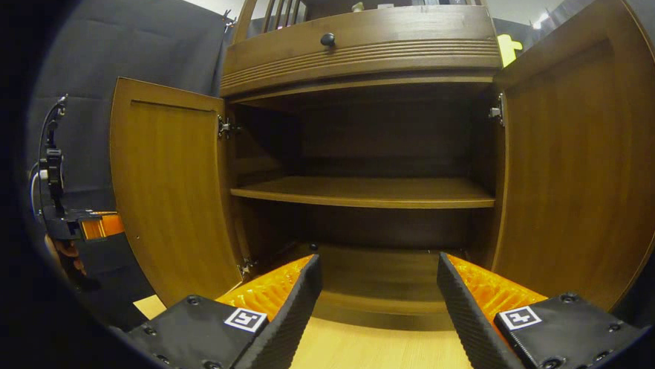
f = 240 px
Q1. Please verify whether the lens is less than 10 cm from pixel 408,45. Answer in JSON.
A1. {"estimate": false}

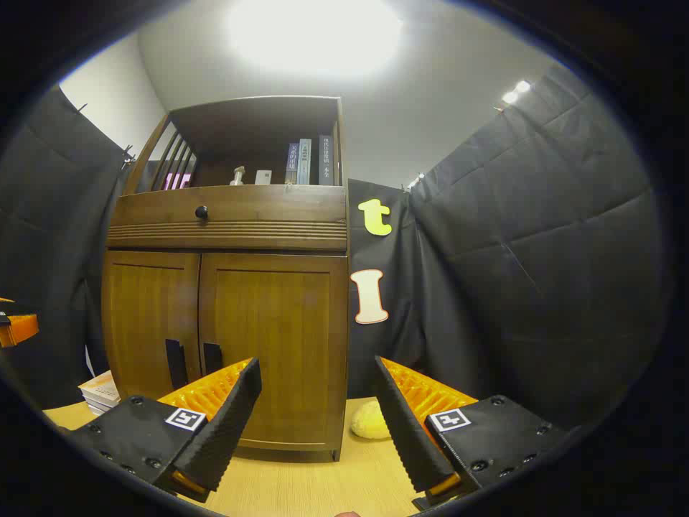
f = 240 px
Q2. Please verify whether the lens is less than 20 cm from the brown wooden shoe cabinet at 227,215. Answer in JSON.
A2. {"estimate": false}

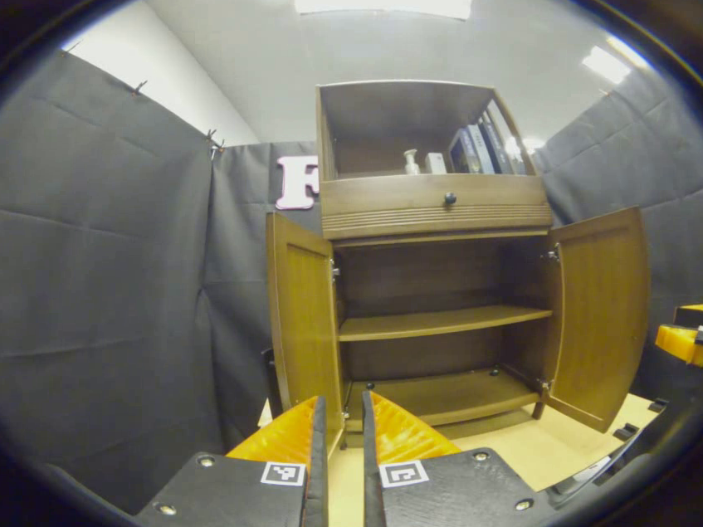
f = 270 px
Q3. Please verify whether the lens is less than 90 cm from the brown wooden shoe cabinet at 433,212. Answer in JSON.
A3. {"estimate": true}

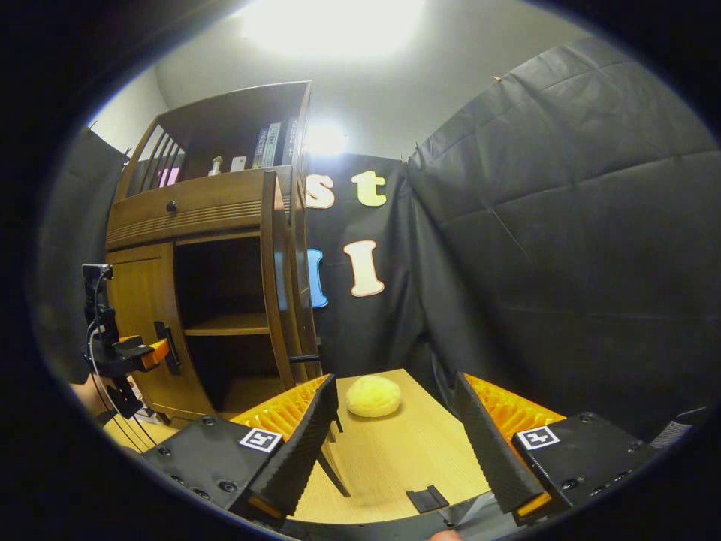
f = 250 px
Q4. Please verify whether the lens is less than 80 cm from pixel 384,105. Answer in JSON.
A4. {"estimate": false}

